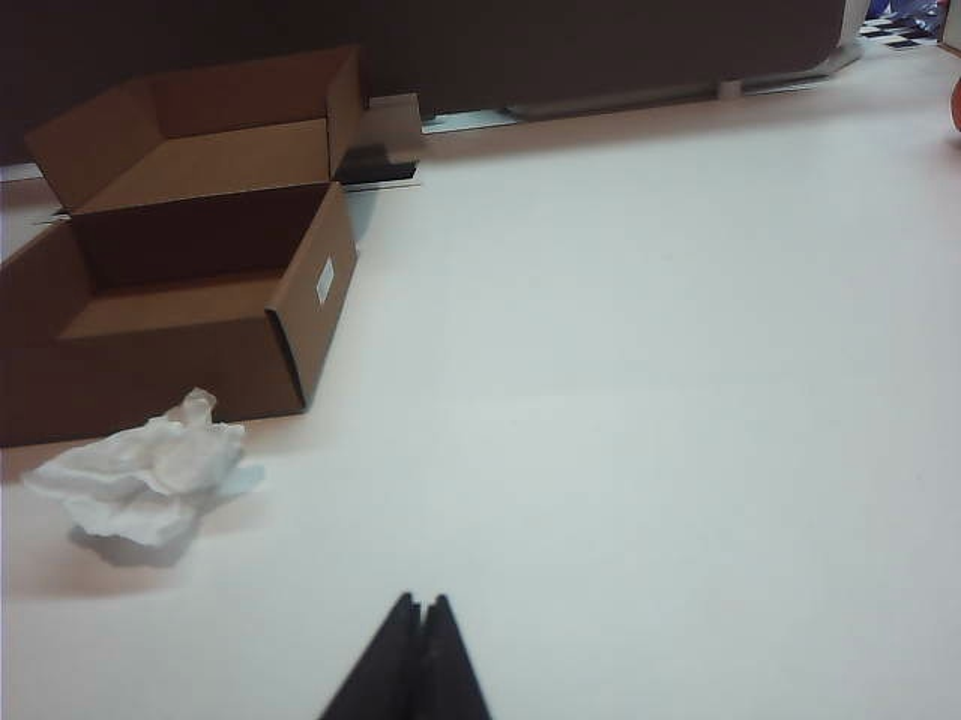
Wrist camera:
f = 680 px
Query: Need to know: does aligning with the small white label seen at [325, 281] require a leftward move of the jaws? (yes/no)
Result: Yes
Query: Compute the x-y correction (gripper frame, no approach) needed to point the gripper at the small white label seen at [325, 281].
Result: 9.7 cm to the left, 9.6 cm down
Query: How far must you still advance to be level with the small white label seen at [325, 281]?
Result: About 31.4 cm
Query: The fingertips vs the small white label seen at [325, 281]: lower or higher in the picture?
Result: Lower
